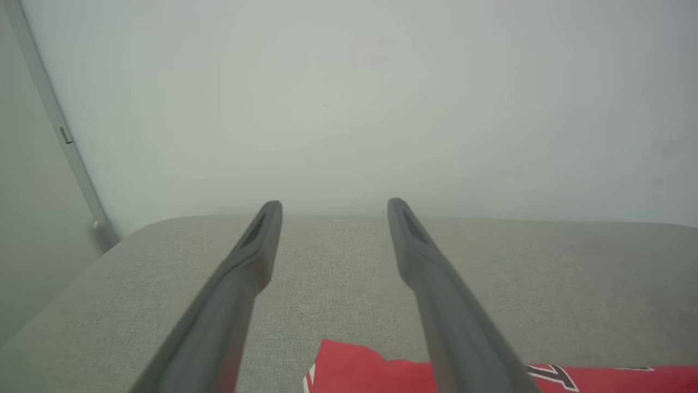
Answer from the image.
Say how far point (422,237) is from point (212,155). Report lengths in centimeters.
62.3
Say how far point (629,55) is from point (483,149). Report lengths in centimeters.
33.5
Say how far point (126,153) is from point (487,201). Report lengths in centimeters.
86.1
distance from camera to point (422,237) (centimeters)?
8.3
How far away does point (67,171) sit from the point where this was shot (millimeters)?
575
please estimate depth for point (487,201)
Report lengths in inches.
25.8
